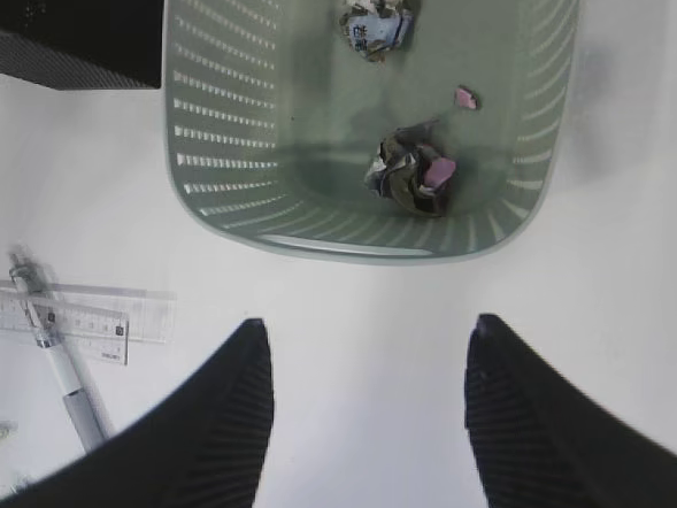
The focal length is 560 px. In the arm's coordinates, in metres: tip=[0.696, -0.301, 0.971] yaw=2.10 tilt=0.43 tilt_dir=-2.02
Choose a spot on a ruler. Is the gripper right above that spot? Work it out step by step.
Ruler: at (98, 332)
Going straight down, the gripper lands at: (417, 269)
Error right in the image: about -0.203 m
Error up in the image: about -0.060 m
Image right, in the arm's axes = (cos(yaw), sin(yaw)) = (cos(2.10), sin(2.10)) = (-0.505, 0.863)
Image up, in the arm's axes = (-sin(yaw), cos(yaw)) = (-0.863, -0.505)
Move = error right * image right + error up * image up = -0.203 * (-0.505, 0.863) + (-0.060) * (-0.863, -0.505) = (0.154, -0.145) m
New position = tip + move = (0.696, -0.301) + (0.154, -0.145) = (0.850, -0.446) m
Distance to move = sqrt(0.154^2 + (-0.145)^2) = 0.212 m
Lined up (within 0.02 m)? 0.212 >= 0.02, so no
